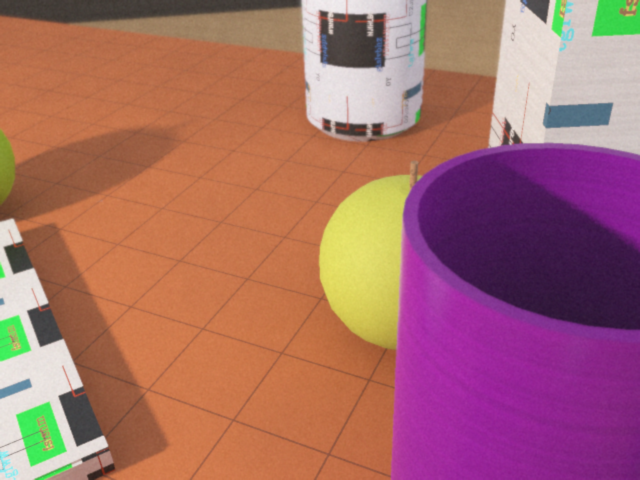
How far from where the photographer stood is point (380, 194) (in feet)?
0.744

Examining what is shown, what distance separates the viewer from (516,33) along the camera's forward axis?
10.17 inches

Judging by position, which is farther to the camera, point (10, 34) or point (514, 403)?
point (10, 34)

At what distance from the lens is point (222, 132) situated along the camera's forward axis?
0.411 m

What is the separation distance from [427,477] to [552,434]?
0.039m

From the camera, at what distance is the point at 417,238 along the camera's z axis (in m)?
0.132

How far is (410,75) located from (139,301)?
0.198 metres

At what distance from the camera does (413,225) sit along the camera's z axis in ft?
0.445

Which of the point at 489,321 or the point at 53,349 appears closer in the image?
the point at 489,321

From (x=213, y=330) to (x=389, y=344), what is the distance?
0.072m

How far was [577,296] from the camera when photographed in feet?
0.598

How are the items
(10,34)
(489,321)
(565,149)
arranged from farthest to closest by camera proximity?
(10,34) → (565,149) → (489,321)

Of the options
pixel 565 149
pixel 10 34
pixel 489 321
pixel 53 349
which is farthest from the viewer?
pixel 10 34

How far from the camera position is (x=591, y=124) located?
0.233 m

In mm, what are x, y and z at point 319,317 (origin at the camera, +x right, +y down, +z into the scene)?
(0, 30, 265)

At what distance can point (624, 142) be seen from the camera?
0.238 m

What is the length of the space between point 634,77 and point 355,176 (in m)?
0.161

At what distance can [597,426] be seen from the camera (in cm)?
11.7

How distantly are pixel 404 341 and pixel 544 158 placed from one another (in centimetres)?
5.8

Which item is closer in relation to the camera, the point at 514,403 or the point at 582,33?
the point at 514,403

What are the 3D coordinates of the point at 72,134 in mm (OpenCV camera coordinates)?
(-152, -65, 415)

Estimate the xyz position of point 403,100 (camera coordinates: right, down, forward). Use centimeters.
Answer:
(4.7, -7.9, 38.1)

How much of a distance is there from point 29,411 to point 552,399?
0.168 meters
